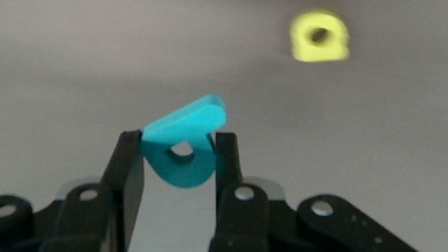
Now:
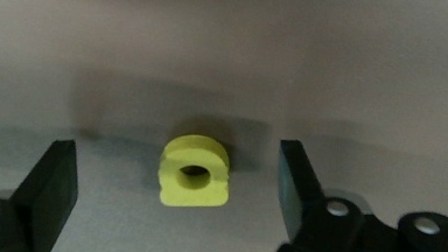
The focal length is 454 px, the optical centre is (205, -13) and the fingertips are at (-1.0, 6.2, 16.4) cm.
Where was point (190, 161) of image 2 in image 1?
[316, 25]
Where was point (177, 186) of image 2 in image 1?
[308, 45]
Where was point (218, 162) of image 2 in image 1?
[339, 24]
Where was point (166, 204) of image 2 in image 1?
[300, 60]
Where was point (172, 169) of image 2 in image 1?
[302, 32]
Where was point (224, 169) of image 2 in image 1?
[344, 29]
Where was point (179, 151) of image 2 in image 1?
[308, 16]
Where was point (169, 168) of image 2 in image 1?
[300, 31]
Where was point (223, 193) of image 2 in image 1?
[345, 49]
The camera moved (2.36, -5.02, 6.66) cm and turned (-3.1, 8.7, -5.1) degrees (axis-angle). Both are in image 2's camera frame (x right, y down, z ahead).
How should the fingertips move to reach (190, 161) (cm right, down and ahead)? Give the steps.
Match in image 1: (316, 25)
Lens distortion: small
Without the rotation = (316, 25) rotated by (3.1, -8.7, 5.1) degrees = (242, 6)
Disparity in y = 6 - 161 = -155 px
Pixels from centre = 6 - (-13) = 19 px
Depth = (focal length * move down - pixels from centre * move ahead) / disparity = (454 * (-5.02) - 19 * 6.66) / (-155) = (-2279.08 - 126.54) / (-155) = -2405.62 / (-155) = 15.5 cm
Right of the camera = (x - centre x) * depth / focal length = (190 - 205) * 15.5 / 454 = -0.5 cm
Down from the camera = (y - centre y) * depth / focal length = (161 - (-13)) * 15.5 / 454 = 5.9 cm
Offset = (right, down, depth) - fingertips = (-0.5, 5.9, 15.5) - (-1.0, 6.2, 16.4) = (0.5, -0.3, -0.9) cm
Between the fingers? yes
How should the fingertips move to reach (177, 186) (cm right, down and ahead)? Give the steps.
Match in image 1: (308, 45)
Lens distortion: small
Without the rotation = (308, 45) rotated by (3.1, -8.7, 5.1) degrees = (233, 25)
Disparity in y = 25 - 186 = -161 px
Pixels from centre = 25 - (-13) = 38 px
Depth = (focal length * move down - pixels from centre * move ahead) / disparity = (454 * (-5.02) - 38 * 6.66) / (-161) = (-2279.08 - 253.08) / (-161) = -2532.16 / (-161) = 15.7 cm
Right of the camera = (x - centre x) * depth / focal length = (177 - 205) * 15.7 / 454 = -1.0 cm
Down from the camera = (y - centre y) * depth / focal length = (186 - (-13)) * 15.7 / 454 = 6.9 cm
Offset = (right, down, depth) - fingertips = (-1.0, 6.9, 15.7) - (-1.0, 6.2, 16.4) = (0.0, 0.7, -0.7) cm
Between the fingers? yes
